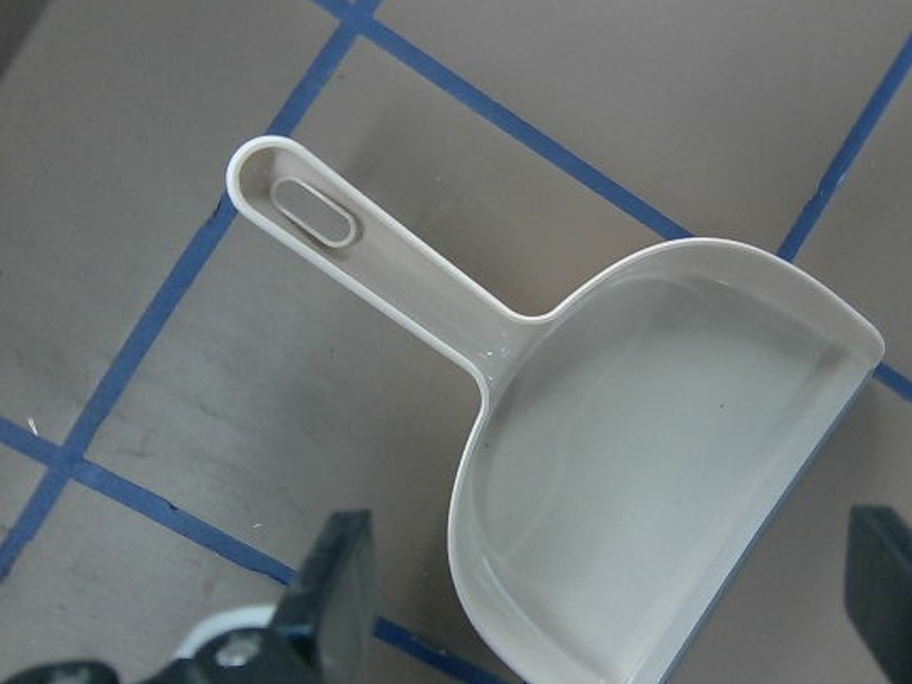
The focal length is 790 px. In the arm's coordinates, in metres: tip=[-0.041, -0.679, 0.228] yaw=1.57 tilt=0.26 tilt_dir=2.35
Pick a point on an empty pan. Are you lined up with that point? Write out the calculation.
Empty pan: at (656, 457)
Going straight down, the gripper lands at: (500, 391)
Offset right in the image ~ 0.077 m
Offset up in the image ~ -0.035 m
Image right, in the arm's axes = (cos(yaw), sin(yaw)) = (cos(1.57), sin(1.57)) = (0.001, 1.000)
Image up, in the arm's axes = (-sin(yaw), cos(yaw)) = (-1.000, 0.001)
Move = offset right * image right + offset up * image up = 0.077 * (0.001, 1.000) + (-0.035) * (-1.000, 0.001) = (0.035, 0.077) m
Goal = tip + move = (-0.041, -0.679) + (0.035, 0.077) = (-0.006, -0.602) m
Length of the move = sqrt(0.035**2 + 0.077**2) = 0.085 m
Lined up (within 0.02 m)? 0.085 >= 0.02, so no
